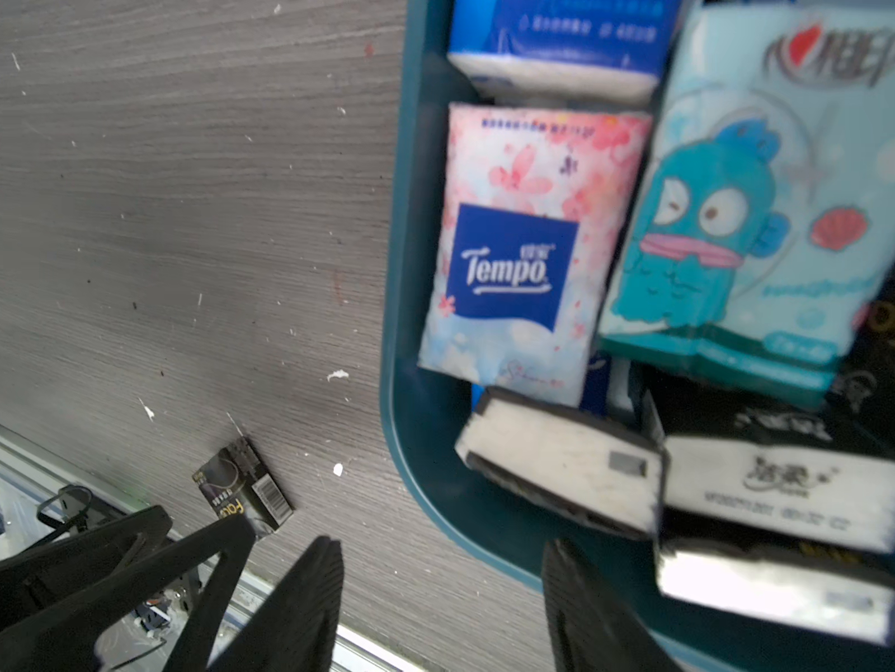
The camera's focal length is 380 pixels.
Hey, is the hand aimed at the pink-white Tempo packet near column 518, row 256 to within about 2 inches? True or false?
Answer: False.
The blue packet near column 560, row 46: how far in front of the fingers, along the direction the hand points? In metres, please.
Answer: Approximately 0.042 metres.
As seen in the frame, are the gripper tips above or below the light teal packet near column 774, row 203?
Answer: Below.
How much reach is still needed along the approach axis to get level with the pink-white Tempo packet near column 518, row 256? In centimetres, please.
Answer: Approximately 3.8 centimetres.
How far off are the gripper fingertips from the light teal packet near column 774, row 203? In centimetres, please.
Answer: Approximately 10.3 centimetres.
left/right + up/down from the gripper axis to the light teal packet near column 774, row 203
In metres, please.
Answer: Right by 0.066 metres and up by 0.076 metres.
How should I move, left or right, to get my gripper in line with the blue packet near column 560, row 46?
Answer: Right.
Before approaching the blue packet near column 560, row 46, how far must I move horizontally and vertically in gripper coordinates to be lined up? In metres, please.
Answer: Right by 0.024 metres and up by 0.105 metres.
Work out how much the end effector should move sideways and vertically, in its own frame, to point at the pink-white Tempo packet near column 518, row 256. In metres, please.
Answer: Right by 0.017 metres and up by 0.061 metres.
